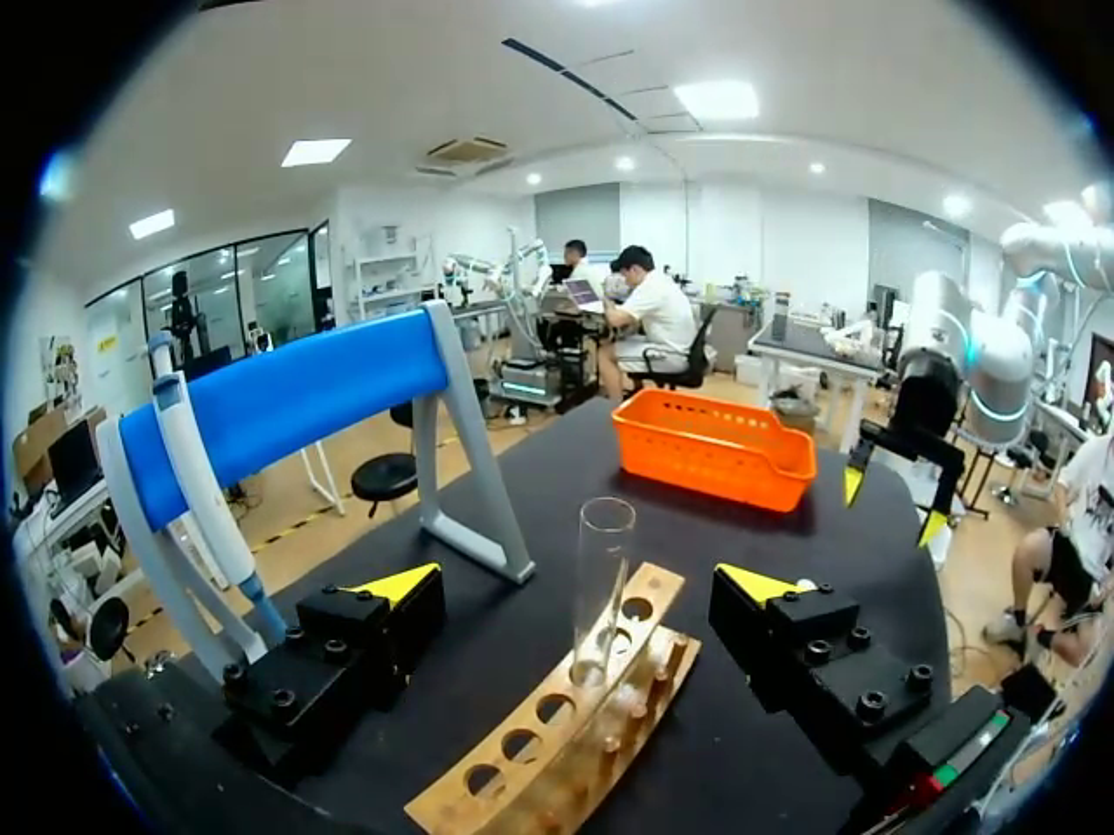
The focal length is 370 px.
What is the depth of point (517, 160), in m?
3.57
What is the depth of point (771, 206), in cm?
372.9
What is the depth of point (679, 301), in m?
2.12
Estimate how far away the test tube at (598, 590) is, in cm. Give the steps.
True size ≈ 1.8 cm
Endpoints: (577, 589), (621, 593)
Size in the image = √((621 - 577)² + (593 - 589)²) = 44 px
Depth = focal length × true size / size in the image = 370 × 1.8 / 44 = 15.1 cm
